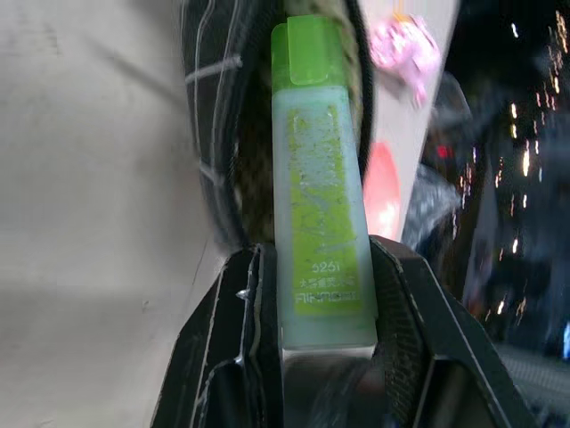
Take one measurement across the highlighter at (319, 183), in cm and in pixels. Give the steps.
True span ≈ 2.5 cm
Edge pixels: (273, 186), (360, 182)
Span in the image = √((360 − 273)² + (186 − 182)²) = 87 px
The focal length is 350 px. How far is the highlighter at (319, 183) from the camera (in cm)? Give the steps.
Depth = focal length × true span ÷ span in the image = 350 × 2.5 ÷ 87 = 10.1 cm
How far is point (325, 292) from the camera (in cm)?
8.5
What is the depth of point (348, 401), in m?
0.26
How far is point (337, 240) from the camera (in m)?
0.09
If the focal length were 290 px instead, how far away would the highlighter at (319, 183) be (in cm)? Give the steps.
Depth = focal length × true span ÷ span in the image = 290 × 2.5 ÷ 87 = 8.3 cm
